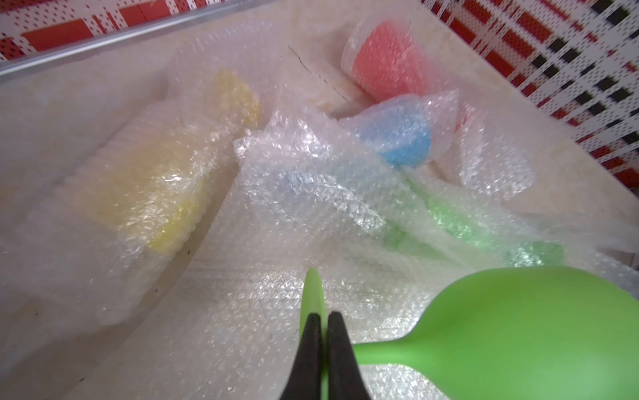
**What depth would a depth sensor at the camera report for the spot at pixel 401,293?
A. 117 millimetres B. 54 millimetres C. 252 millimetres D. 25 millimetres**
C

**distance from camera to the spot at pixel 300,38?
A. 377 millimetres B. 618 millimetres**
A

**Give me the depth of the spot at pixel 79,346.
A. 399 millimetres B. 186 millimetres C. 855 millimetres D. 87 millimetres**
B

**Is it the spot at pixel 572,20 or the spot at pixel 417,364 that's closer to the camera?
A. the spot at pixel 572,20 B. the spot at pixel 417,364**
B

**Does the spot at pixel 554,315 or the spot at pixel 268,159 sit farther from the camera?
A. the spot at pixel 554,315 B. the spot at pixel 268,159**
B

